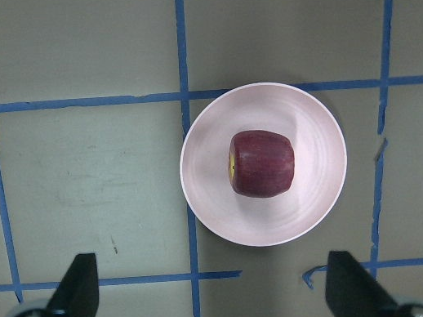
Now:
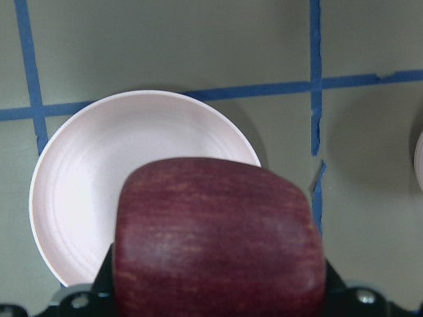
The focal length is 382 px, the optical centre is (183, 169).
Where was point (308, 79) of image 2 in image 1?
[378, 78]
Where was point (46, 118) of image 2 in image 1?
[190, 100]
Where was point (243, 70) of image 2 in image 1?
[332, 70]
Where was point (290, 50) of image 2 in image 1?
[367, 56]
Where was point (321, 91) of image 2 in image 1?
[387, 87]
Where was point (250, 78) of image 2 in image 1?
[336, 76]
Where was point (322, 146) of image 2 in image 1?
[386, 128]
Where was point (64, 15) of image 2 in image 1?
[209, 29]
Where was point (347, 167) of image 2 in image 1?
[403, 144]
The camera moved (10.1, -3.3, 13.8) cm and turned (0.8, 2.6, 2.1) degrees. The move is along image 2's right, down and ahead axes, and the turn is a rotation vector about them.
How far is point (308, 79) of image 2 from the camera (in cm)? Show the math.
Same point in image 1: (378, 78)
Lens distortion: small
With the camera's turn undone = (378, 78) rotated by (-0.8, -2.6, -2.1) degrees = (353, 79)
Shift in x = 353 - 308 = 45 px
Pixels from centre = 353 - 183 = 170 px
Depth = (focal length · move right - pixels from centre · move ahead) / shift = (382 · 10.1 - 170 · 13.8) / 45 = (3858.2 - 2346) / 45 = 1512.2 / 45 = 33.6 cm
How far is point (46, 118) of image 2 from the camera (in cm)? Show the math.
Same point in image 1: (190, 100)
Lens distortion: small
With the camera's turn undone = (190, 100) rotated by (-0.8, -2.6, -2.1) degrees = (170, 106)
Shift in x = 170 - 46 = 124 px
Pixels from centre = 170 - 183 = -13 px
Depth = (focal length · move right - pixels from centre · move ahead) / shift = (382 · 10.1 - (-13) · 13.8) / 124 = (3858.2 - (-179.4)) / 124 = 4037.6 / 124 = 32.6 cm
